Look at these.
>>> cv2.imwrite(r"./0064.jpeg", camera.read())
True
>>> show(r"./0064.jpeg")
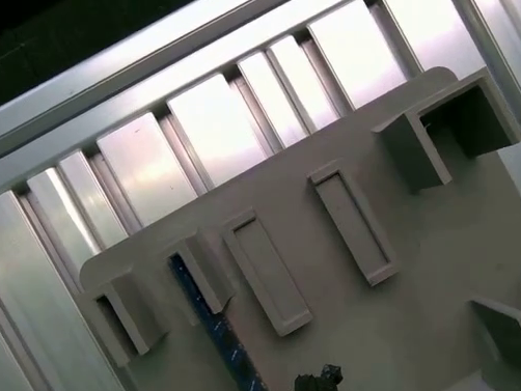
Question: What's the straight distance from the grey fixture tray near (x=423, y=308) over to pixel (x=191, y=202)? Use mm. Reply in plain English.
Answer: Approximately 123 mm.

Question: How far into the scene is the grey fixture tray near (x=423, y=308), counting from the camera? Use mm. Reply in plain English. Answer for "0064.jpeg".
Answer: 193 mm, roughly.

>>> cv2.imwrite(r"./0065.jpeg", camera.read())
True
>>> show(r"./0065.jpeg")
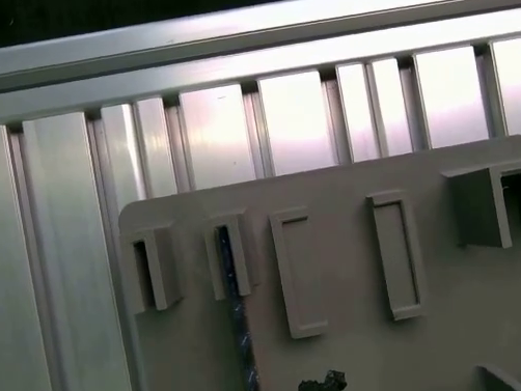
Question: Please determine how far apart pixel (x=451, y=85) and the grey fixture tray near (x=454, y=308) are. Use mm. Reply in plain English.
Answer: 111 mm or so.

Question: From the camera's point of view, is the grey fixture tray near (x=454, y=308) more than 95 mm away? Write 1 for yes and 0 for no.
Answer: 1

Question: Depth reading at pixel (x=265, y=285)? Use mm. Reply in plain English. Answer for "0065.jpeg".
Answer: That's 196 mm.

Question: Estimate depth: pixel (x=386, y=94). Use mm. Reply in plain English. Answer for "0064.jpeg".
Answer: The camera is 199 mm from pixel (x=386, y=94).

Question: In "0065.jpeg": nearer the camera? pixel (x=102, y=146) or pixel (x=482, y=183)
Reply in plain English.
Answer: The nearer one is pixel (x=482, y=183).

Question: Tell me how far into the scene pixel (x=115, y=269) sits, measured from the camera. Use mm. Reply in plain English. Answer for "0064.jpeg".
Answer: About 199 mm.

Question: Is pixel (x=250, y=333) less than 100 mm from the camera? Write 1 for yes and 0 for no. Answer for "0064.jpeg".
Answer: 0

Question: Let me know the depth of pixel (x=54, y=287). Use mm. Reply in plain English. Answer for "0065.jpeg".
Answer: Somewhere near 205 mm.

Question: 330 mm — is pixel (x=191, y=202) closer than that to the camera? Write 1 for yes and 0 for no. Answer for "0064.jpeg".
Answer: 1

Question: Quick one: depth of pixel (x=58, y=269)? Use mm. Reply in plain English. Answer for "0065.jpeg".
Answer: About 205 mm from the camera.

